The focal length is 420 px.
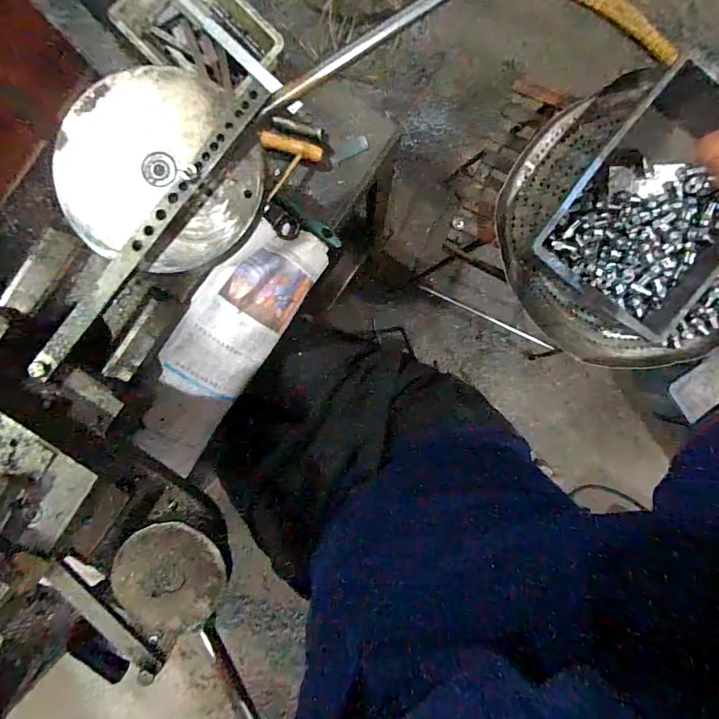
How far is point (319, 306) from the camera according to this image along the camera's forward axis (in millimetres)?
1052

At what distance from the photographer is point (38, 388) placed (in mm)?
394

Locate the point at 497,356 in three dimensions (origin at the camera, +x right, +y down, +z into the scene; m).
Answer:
(0.428, -0.011, 1.284)

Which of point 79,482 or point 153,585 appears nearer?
point 79,482

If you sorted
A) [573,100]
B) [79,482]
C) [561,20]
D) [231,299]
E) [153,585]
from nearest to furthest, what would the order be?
[79,482]
[153,585]
[231,299]
[573,100]
[561,20]

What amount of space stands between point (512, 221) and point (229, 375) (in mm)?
442

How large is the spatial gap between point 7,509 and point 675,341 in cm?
77.2

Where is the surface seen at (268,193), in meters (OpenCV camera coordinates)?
(-0.111, -0.206, 0.519)

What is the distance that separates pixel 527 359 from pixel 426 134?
76.3cm

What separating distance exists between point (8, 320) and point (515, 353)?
47.02 inches

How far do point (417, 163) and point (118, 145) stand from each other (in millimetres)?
1098

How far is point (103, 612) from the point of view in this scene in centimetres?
39.0

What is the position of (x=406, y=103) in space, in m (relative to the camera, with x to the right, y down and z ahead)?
(0.151, -0.811, 1.313)

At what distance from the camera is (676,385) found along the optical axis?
3.636 ft

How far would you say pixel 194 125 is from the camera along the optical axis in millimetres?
399

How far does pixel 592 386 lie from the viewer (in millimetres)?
1246

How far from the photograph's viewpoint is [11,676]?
58.0 centimetres

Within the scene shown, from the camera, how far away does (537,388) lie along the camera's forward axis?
4.219 ft

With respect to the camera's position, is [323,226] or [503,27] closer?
[323,226]

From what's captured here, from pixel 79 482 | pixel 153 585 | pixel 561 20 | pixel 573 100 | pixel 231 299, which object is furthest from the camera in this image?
pixel 561 20

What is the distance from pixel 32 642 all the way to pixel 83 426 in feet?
1.418

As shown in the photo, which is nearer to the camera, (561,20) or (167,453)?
(167,453)

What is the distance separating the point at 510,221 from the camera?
23.22 inches
